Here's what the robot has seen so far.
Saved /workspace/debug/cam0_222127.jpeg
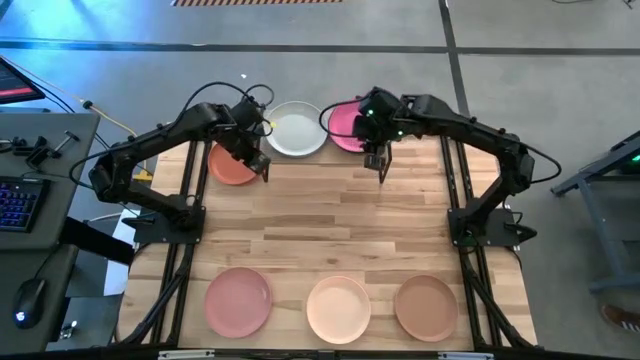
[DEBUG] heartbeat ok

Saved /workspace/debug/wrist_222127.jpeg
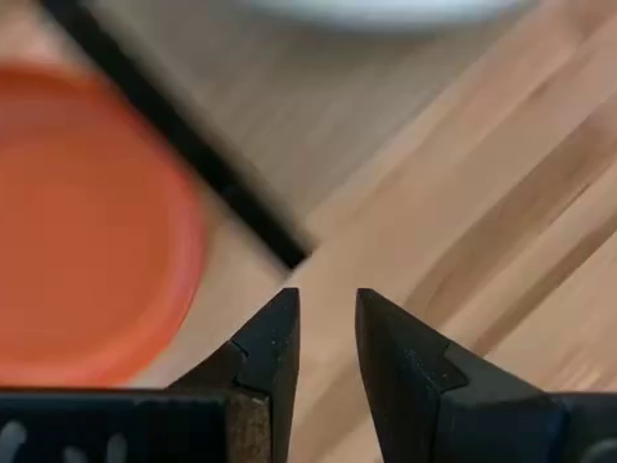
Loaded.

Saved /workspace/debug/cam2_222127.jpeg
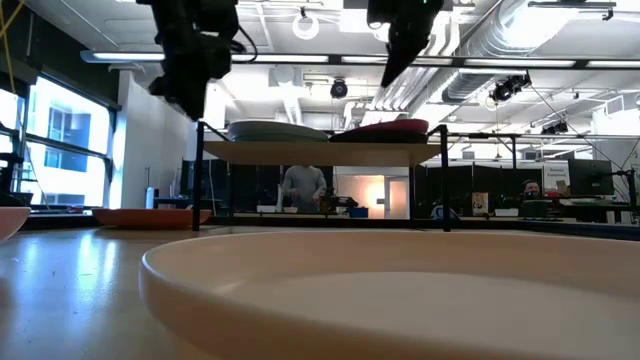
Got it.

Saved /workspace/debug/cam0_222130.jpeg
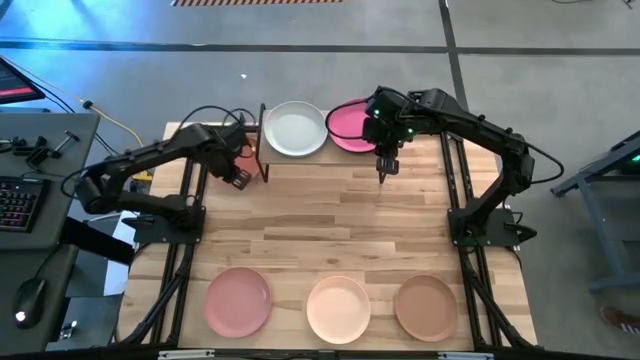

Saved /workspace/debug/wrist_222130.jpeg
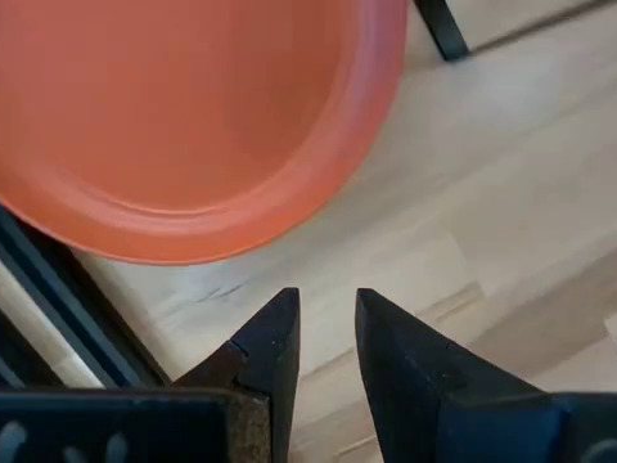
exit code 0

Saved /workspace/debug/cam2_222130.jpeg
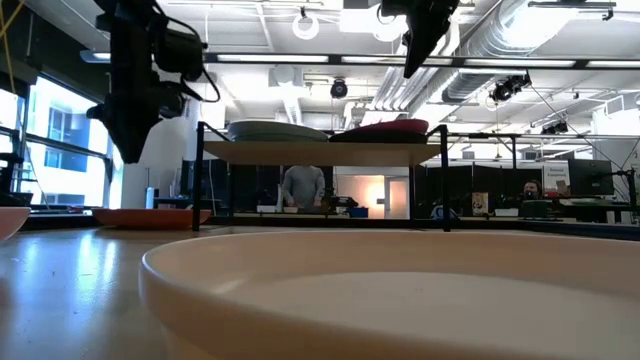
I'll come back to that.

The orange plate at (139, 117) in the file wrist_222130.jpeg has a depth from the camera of 18.8 cm.
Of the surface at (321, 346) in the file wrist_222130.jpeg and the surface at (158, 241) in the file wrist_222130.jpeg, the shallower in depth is the surface at (158, 241) in the file wrist_222130.jpeg.
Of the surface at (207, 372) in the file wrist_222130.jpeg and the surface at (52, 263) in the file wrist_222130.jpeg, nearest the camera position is the surface at (207, 372) in the file wrist_222130.jpeg.
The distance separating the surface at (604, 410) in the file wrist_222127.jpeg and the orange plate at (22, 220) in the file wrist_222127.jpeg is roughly 29.1 cm.
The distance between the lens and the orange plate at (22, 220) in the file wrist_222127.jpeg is 24.6 cm.
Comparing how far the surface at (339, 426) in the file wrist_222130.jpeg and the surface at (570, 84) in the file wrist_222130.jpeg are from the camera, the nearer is the surface at (570, 84) in the file wrist_222130.jpeg.
